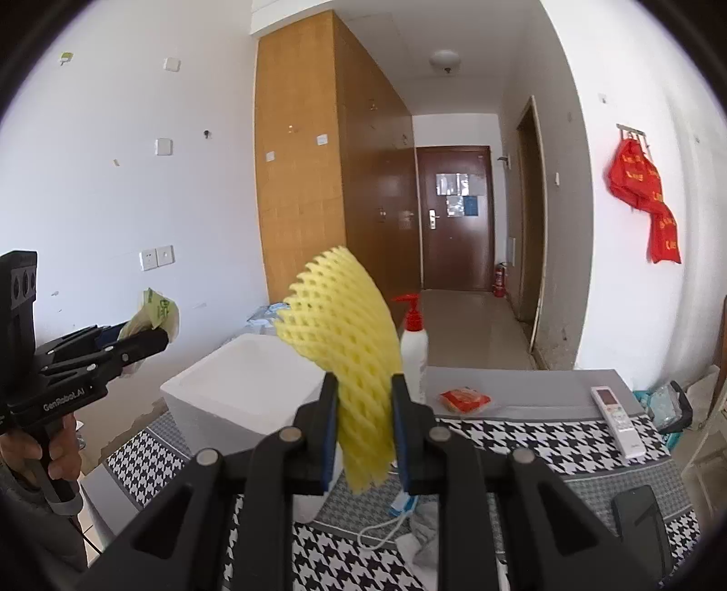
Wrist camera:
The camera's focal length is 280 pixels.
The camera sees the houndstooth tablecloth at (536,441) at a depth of 325 mm.
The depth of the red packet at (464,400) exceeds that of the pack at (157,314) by 271 mm.
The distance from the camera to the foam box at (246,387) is 377 mm.
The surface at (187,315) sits 1168 mm from the camera.
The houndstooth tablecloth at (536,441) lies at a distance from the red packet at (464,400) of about 143 mm.
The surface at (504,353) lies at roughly 2042 mm from the camera.
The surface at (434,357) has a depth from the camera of 2114 mm.
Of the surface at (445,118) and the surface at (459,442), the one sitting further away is the surface at (445,118).
